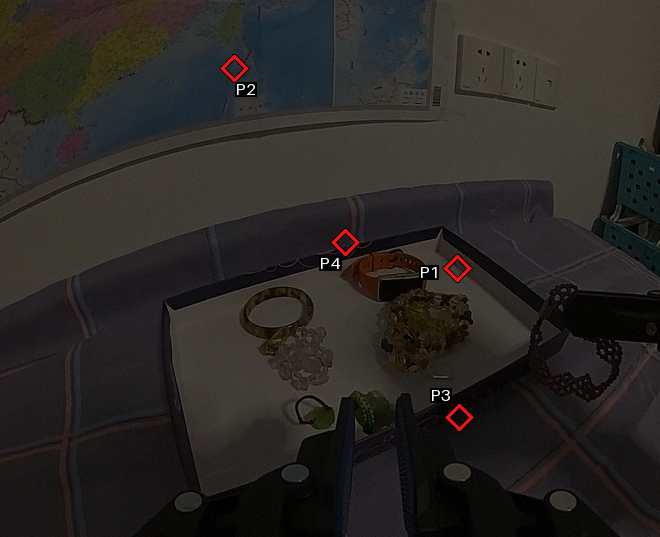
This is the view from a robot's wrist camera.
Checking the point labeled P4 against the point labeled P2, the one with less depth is the point labeled P2.
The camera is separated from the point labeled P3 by twenty centimetres.
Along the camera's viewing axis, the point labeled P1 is thirty-six centimetres out.
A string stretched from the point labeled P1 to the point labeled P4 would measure fourteen centimetres.
